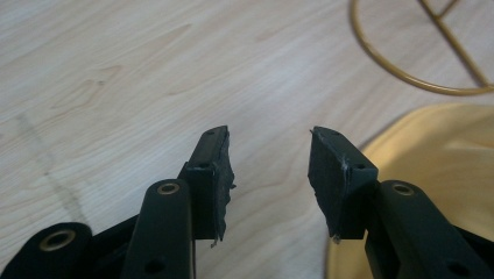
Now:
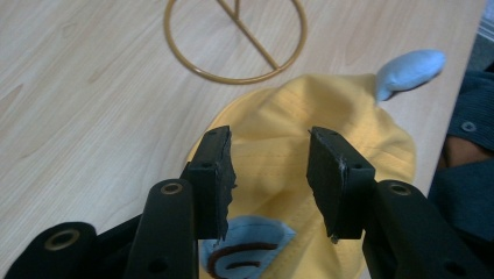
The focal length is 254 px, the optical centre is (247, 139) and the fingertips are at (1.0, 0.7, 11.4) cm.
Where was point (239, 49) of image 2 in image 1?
[435, 52]
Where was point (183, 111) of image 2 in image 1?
[356, 100]
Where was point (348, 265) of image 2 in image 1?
out of view
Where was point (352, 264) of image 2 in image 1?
out of view
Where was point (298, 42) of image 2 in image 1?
out of view
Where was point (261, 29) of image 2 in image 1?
[467, 38]
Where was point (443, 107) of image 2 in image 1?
out of view
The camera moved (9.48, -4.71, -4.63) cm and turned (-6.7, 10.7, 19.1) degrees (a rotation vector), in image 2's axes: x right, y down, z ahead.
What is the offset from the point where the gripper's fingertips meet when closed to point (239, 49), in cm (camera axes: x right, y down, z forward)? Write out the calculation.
Match in image 1: (435, 52)
Lens distortion: small
Without the rotation = (435, 52) rotated by (6.7, -10.7, -19.1) degrees = (339, -19)
Shift in x = 339 - 239 = 100 px
Pixels from centre = 339 - 247 = 92 px
Depth = (focal length * move right - pixels from centre * move ahead) / shift = (254 * 9.48 - 92 * (-4.63)) / 100 = (2407.92 - (-425.96)) / 100 = 2833.88 / 100 = 28.3 cm
Right of the camera = (x - centre x) * depth / focal length = (239 - 247) * 28.3 / 254 = -0.9 cm
Down from the camera = (y - centre y) * depth / focal length = (49 - 139) * 28.3 / 254 = -10.0 cm
From the fingertips = (right, down, depth) - fingertips = (-0.9, -10.0, 28.3) - (1.0, 0.7, 11.4) = (-1.9, -10.7, 16.9) cm
If I closed now, would that point be between the fingertips? no
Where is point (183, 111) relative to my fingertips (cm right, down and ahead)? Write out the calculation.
Match in image 1: (356, 100)
Lens distortion: small
Without the rotation = (356, 100) rotated by (6.7, -10.7, -19.1) degrees = (284, 47)
Shift in x = 284 - 183 = 101 px
Pixels from centre = 284 - 247 = 37 px
Depth = (focal length * move right - pixels from centre * move ahead) / shift = (254 * 9.48 - 37 * (-4.63)) / 101 = (2407.92 - (-171.31)) / 101 = 2579.23 / 101 = 25.5 cm
Right of the camera = (x - centre x) * depth / focal length = (183 - 247) * 25.5 / 254 = -6.4 cm
Down from the camera = (y - centre y) * depth / focal length = (111 - 139) * 25.5 / 254 = -2.8 cm
From the fingertips = (right, down, depth) - fingertips = (-6.4, -2.8, 25.5) - (1.0, 0.7, 11.4) = (-7.4, -3.5, 14.1) cm
If I closed now, would that point be between the fingertips? no
